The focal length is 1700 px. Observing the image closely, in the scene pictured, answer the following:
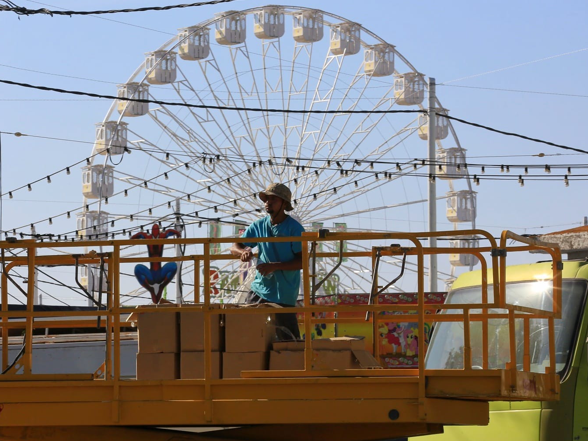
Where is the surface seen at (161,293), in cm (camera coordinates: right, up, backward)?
(-470, -259, -6024)

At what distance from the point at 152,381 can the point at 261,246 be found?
3324 mm

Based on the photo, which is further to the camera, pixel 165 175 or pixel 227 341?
pixel 165 175

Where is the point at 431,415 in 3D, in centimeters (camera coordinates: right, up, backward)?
(74, -105, -916)

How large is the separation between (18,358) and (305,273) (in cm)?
205

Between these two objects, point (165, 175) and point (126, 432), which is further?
point (165, 175)

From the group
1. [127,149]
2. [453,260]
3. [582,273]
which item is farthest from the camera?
[453,260]

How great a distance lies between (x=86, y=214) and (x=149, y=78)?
5569 mm

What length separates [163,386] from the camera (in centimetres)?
950

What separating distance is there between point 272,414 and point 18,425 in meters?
1.52

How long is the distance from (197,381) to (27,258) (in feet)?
6.02

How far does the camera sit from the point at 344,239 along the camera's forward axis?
977 cm

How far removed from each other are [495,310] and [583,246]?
3.40m

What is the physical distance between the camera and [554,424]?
36.8 feet

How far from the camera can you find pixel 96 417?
9.51 m

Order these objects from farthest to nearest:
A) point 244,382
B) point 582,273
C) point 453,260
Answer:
1. point 453,260
2. point 582,273
3. point 244,382

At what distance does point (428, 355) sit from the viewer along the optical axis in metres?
13.5

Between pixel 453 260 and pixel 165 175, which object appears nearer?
pixel 165 175

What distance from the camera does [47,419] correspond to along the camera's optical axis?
9.62m

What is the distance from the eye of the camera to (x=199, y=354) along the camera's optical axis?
10.2 metres

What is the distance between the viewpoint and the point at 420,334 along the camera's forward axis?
9267 mm

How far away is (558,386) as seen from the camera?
10.4 meters

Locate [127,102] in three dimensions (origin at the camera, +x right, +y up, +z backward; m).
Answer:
(-5.80, 4.12, -59.55)
